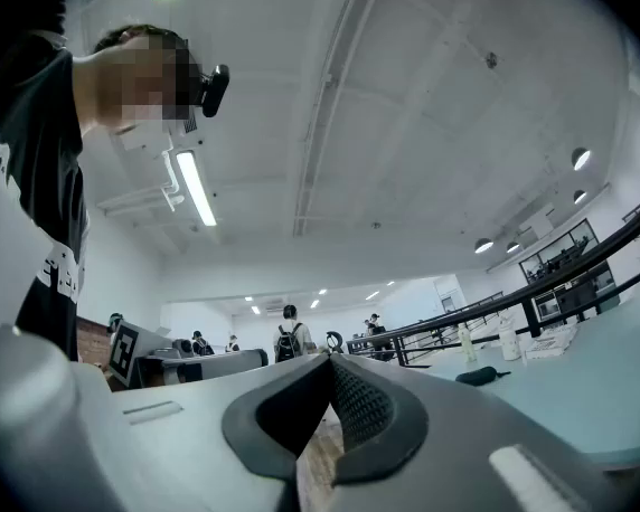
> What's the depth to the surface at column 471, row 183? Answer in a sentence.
The scene depth at the surface at column 471, row 183 is 310 centimetres.
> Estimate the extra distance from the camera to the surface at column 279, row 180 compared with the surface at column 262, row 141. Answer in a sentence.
The depth of the surface at column 279, row 180 minus the depth of the surface at column 262, row 141 comes out to 61 centimetres.
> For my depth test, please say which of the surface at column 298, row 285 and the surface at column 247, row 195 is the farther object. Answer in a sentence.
For the surface at column 298, row 285 versus the surface at column 247, row 195, the deeper object is the surface at column 298, row 285.
